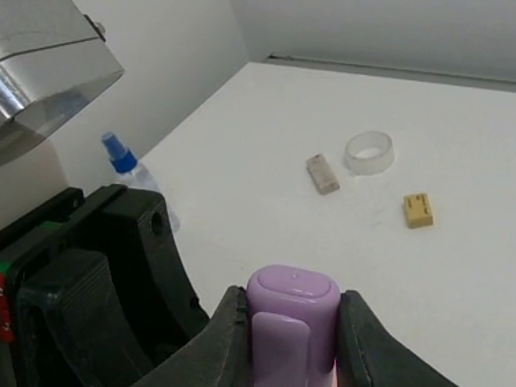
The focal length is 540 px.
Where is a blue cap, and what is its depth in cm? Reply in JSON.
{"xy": [122, 157], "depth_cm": 50.8}
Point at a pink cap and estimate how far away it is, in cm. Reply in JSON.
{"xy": [291, 300], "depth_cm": 12.9}
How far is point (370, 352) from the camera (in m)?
0.099
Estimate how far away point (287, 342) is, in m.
0.129
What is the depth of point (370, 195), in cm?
53.5
